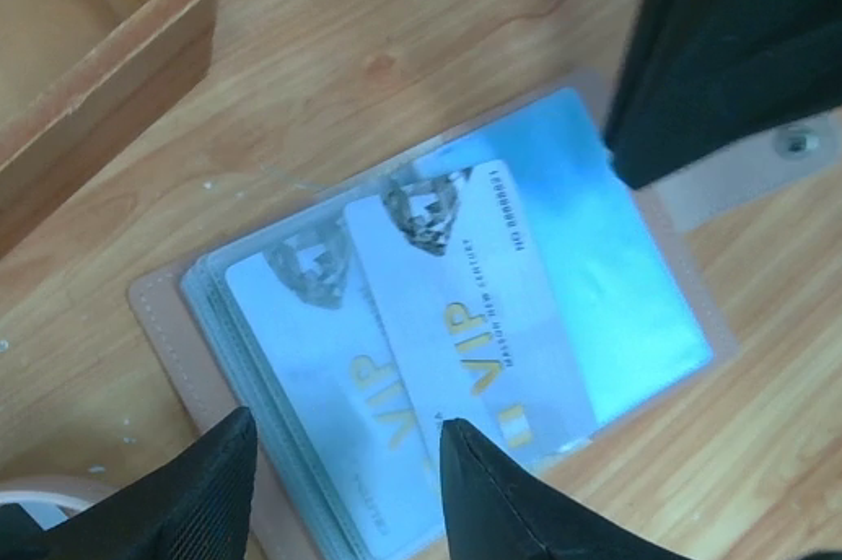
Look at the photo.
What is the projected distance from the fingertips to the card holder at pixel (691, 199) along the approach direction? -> roughly 10.3 centimetres
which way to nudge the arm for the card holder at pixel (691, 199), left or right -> right
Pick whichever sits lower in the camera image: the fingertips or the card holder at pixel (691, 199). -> the fingertips
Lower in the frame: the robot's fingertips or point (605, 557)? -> point (605, 557)
